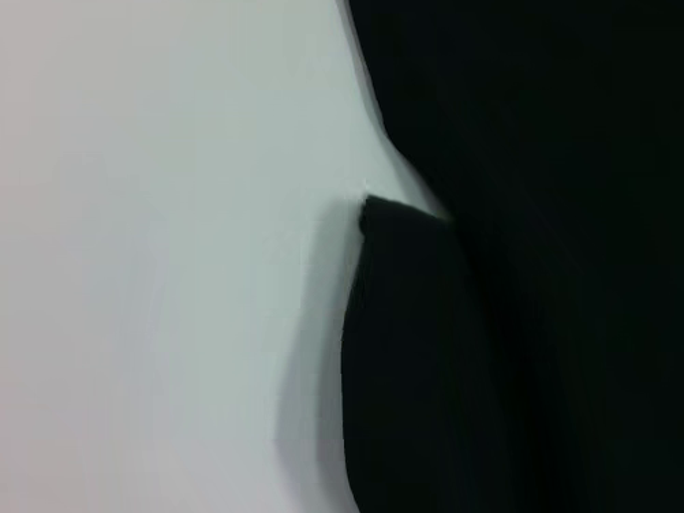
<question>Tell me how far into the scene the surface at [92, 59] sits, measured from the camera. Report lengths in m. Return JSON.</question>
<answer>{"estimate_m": 0.264}</answer>
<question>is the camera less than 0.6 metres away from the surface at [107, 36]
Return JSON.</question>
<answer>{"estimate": true}</answer>
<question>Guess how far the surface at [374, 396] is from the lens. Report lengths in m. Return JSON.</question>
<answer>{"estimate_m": 0.229}</answer>
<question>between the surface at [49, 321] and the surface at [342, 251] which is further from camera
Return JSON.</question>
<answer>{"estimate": "surface at [342, 251]"}</answer>
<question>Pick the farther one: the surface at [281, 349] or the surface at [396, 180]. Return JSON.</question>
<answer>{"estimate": "surface at [396, 180]"}</answer>
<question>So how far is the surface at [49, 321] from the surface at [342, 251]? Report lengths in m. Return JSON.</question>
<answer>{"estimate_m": 0.089}</answer>
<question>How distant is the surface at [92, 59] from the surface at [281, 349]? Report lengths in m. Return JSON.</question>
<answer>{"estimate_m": 0.114}</answer>
